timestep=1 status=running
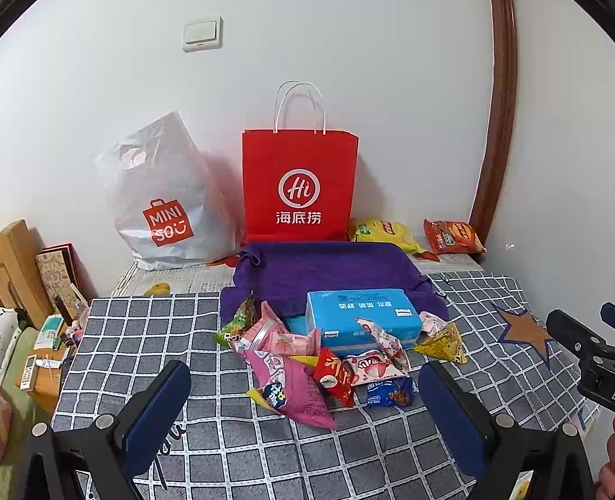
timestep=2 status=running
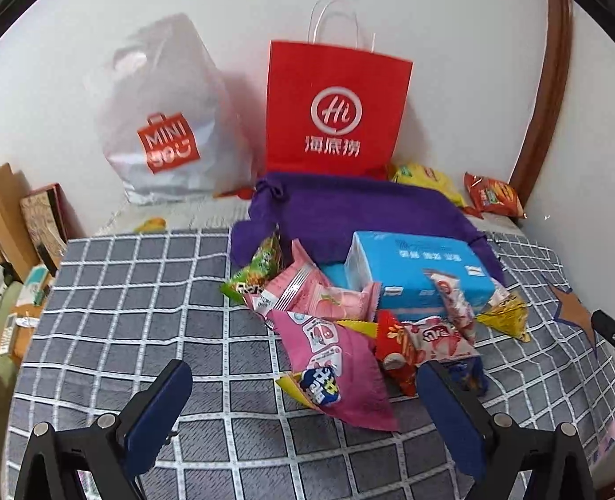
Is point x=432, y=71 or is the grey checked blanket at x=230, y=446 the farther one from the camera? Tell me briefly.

The farther one is point x=432, y=71.

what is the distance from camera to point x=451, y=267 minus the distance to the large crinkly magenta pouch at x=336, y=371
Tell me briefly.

Point x=451, y=267 is farther by 105 mm.

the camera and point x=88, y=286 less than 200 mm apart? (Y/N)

N

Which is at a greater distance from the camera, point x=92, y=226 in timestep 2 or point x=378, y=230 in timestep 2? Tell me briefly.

I think point x=92, y=226 in timestep 2.

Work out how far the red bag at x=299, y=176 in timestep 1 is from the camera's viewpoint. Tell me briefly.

Somewhere near 540 mm.

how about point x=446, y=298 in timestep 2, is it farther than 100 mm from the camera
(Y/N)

Y

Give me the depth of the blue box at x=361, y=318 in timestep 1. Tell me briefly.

Its depth is about 320 mm.

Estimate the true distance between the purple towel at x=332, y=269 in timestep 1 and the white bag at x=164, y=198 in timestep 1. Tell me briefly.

Looks like 365 mm.

